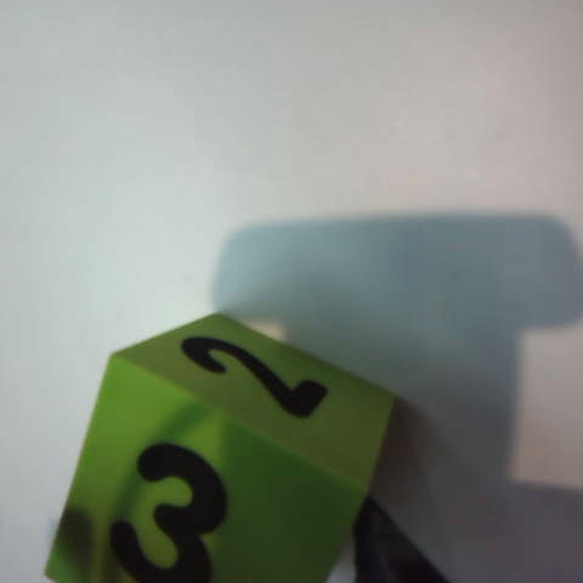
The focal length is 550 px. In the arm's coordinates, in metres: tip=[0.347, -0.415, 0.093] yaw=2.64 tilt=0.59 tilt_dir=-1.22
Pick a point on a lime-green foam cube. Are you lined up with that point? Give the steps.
Lime-green foam cube: at (221, 468)
Spot straight below the gripper: (170, 513)
Error right in the image: about 0.009 m
Error up in the image: about 0.011 m
Image right, in the arm's axes = (cos(yaw), sin(yaw)) = (cos(2.64), sin(2.64)) = (-0.877, 0.481)
Image up, in the arm's axes = (-sin(yaw), cos(yaw)) = (-0.481, -0.877)
Move = error right * image right + error up * image up = 0.009 * (-0.877, 0.481) + 0.011 * (-0.481, -0.877) = (-0.013, -0.005) m
New position = tip + move = (0.347, -0.415) + (-0.013, -0.005) = (0.334, -0.420) m
Length of the move = sqrt((-0.013)^2 + (-0.005)^2) = 0.014 m
Lined up (within 0.02 m)? 0.014 < 0.02, so yes
